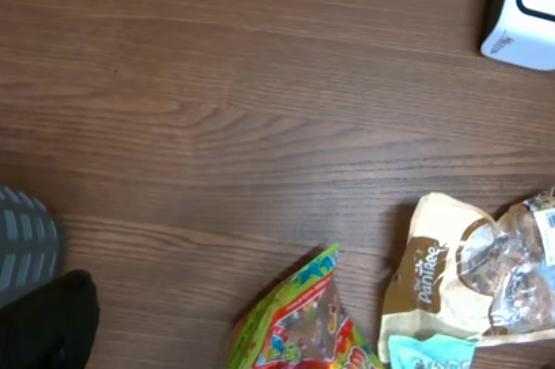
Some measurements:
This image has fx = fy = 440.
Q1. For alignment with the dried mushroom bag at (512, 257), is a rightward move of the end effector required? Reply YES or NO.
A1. YES

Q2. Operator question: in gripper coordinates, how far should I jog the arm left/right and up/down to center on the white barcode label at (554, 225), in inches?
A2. 8.3 inches right, 6.8 inches down

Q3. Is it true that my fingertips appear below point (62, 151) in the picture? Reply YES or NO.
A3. YES

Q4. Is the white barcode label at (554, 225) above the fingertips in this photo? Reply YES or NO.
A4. YES

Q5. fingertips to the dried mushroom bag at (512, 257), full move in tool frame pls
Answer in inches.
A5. 6.8 inches right, 7.7 inches down, 9.4 inches forward

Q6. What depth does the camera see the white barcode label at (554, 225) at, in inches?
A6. 15.7 inches

